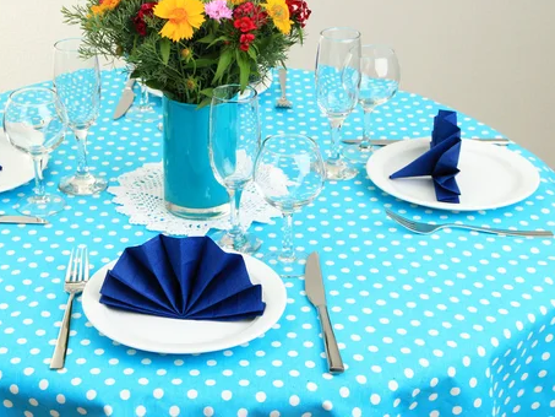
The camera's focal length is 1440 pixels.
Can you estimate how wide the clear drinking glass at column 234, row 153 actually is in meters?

About 0.06 m

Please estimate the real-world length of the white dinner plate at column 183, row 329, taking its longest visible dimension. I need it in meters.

About 0.20 m

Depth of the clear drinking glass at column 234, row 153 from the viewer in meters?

About 1.65 m

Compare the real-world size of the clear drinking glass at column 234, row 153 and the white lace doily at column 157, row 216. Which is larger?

The white lace doily

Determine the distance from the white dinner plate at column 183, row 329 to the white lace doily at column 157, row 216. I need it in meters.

About 0.29 m

